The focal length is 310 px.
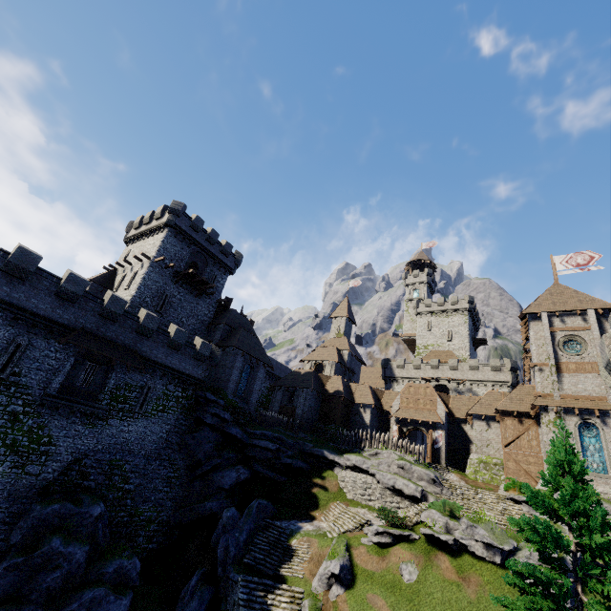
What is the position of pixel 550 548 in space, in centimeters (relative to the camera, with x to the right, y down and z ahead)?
(799, 793, 997)

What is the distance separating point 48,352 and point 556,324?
1658 inches

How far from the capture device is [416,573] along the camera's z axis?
18.7 metres

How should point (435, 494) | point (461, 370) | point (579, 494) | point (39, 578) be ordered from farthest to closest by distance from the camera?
point (461, 370)
point (435, 494)
point (39, 578)
point (579, 494)

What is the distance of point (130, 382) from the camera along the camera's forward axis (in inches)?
976

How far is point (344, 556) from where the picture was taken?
1994 centimetres

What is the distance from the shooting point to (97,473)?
2202 centimetres

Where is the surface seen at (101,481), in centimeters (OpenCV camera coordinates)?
(-1472, 1272, 2206)

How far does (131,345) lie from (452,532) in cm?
2683

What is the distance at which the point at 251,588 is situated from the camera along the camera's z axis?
60.1ft

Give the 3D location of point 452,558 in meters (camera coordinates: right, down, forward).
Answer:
(9.16, 15.84, 19.09)

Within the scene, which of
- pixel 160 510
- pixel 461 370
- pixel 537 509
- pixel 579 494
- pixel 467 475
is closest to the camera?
pixel 579 494

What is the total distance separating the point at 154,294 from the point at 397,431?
3210 centimetres

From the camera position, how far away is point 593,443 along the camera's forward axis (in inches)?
950

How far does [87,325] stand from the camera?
22.3 m

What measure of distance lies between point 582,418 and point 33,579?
126ft

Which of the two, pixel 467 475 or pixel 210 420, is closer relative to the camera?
pixel 210 420

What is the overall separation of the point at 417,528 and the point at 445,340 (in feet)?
144

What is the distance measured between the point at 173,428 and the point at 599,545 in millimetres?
27737

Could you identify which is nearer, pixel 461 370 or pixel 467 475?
pixel 467 475

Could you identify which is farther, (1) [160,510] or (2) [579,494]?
(1) [160,510]

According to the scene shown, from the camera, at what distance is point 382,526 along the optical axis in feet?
69.9

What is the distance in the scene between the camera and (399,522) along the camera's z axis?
69.5 ft
